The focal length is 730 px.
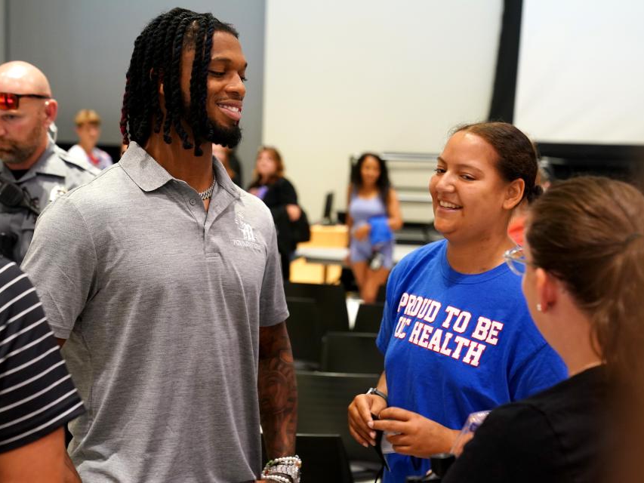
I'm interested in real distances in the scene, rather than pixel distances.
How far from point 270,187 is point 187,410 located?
192 inches

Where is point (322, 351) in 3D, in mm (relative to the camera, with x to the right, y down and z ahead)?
(0, 559, 3731)

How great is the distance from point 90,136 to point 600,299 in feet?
26.0

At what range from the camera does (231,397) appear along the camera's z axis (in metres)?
1.56

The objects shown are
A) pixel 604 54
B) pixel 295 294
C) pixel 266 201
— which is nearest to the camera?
pixel 295 294

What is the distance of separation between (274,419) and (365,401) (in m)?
0.22

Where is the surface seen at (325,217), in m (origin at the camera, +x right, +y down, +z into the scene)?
(0.05, -0.31, 9.57)

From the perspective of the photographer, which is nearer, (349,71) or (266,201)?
(266,201)

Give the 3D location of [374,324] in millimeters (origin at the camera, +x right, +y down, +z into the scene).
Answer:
(278, 441, 3904)

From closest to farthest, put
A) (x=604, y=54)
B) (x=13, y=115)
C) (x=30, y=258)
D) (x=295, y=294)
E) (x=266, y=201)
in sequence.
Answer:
1. (x=30, y=258)
2. (x=13, y=115)
3. (x=295, y=294)
4. (x=266, y=201)
5. (x=604, y=54)

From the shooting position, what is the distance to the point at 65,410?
953 millimetres

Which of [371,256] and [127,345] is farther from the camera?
[371,256]

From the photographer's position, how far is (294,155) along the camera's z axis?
1032 centimetres

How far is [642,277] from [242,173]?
939 centimetres

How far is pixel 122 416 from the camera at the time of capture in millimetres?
1463

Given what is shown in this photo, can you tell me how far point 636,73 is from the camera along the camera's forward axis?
8.81m

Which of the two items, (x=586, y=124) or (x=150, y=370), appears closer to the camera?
(x=150, y=370)

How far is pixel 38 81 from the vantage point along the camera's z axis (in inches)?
112

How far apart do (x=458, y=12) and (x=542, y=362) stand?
9.14m

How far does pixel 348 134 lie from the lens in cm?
1024

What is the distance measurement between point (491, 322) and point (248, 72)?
8737mm

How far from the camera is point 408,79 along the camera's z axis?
10.1 metres

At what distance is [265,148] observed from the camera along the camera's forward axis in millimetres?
6729
